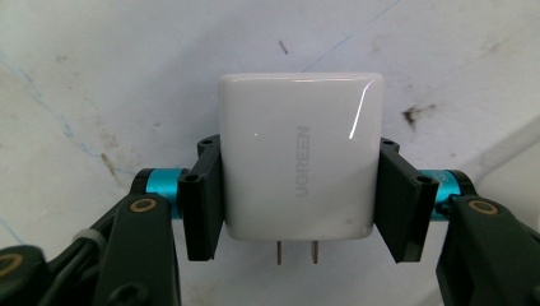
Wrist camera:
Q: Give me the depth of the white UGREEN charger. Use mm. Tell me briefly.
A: Roughly 79 millimetres from the viewpoint.
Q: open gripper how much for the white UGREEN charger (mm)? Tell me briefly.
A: The white UGREEN charger: about 47 millimetres.
